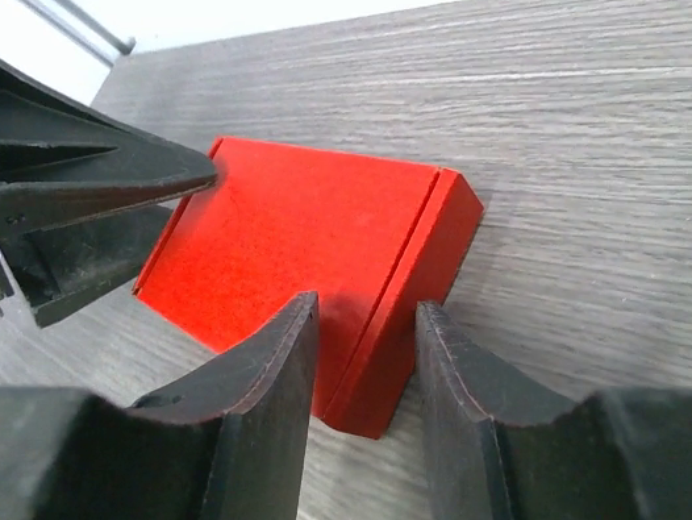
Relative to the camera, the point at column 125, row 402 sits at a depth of 0.23 m.
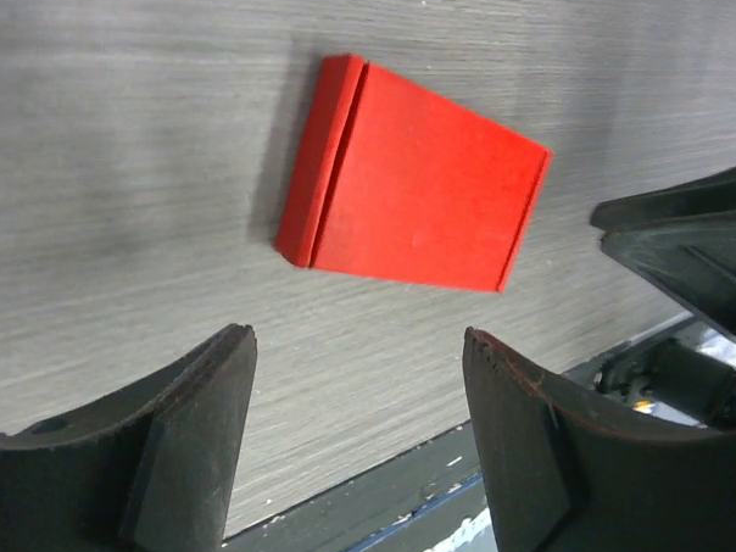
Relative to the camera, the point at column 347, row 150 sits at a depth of 0.18 m.
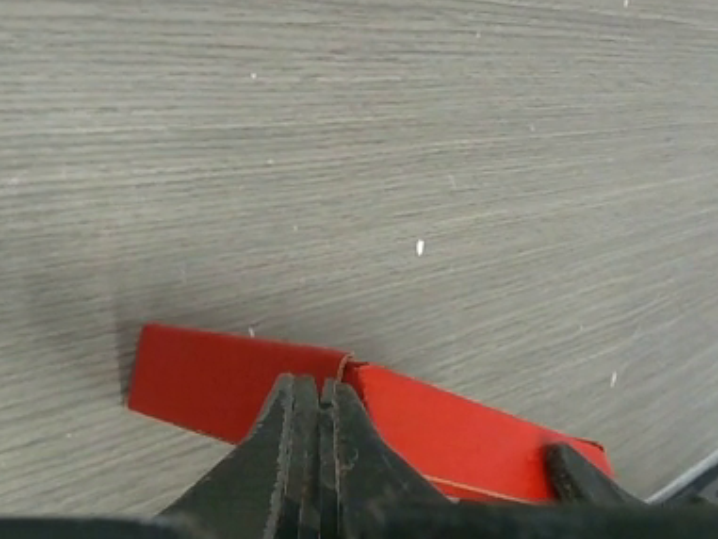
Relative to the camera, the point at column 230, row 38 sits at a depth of 0.21 m.
